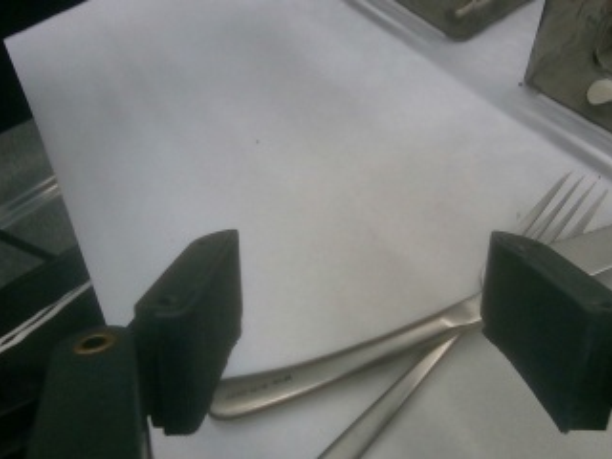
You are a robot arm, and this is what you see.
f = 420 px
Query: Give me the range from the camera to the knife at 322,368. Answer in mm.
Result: I'd estimate 171 mm.
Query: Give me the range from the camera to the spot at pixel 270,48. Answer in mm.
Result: I'd estimate 297 mm.
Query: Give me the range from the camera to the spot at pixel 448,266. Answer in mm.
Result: I'd estimate 187 mm.
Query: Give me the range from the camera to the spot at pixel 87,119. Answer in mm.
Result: I'd estimate 299 mm.
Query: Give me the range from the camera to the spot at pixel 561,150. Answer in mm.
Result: I'd estimate 205 mm.
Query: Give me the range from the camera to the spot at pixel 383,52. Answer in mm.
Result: I'd estimate 270 mm.
